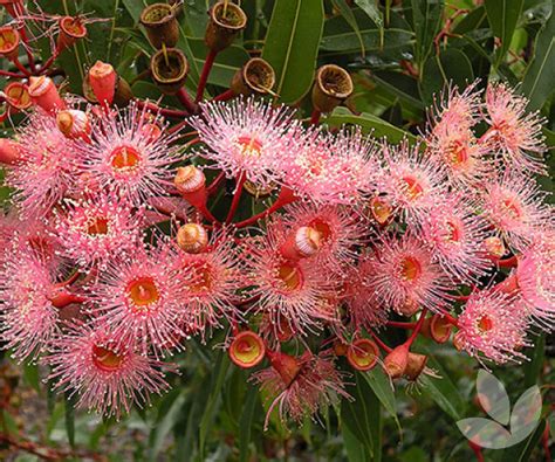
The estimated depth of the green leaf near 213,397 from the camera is 50.8 cm.
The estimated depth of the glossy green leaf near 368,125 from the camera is 43.8 cm.
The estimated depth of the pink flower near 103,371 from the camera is 42.9 cm.
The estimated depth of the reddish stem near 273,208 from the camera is 41.4 cm.
